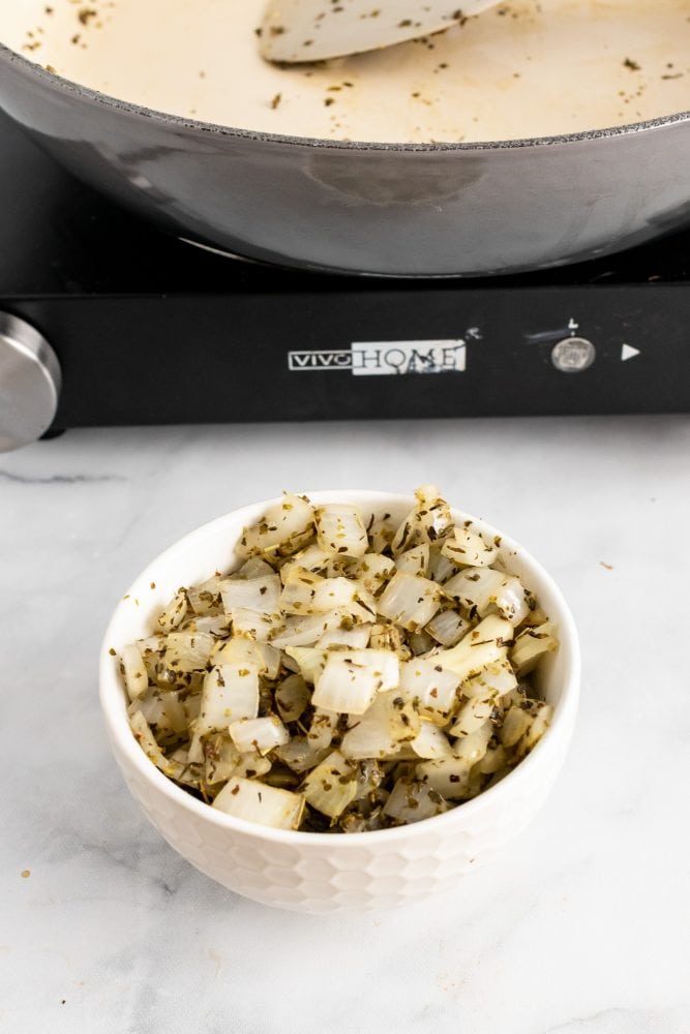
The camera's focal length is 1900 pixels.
the white ceramic bowl measured width: 10.8cm
estimated width of the bowl rim at (310,837): 11.5cm
real distance the white ceramic bowl at (336,854) to the bowl rim at (310,837): 0.7cm
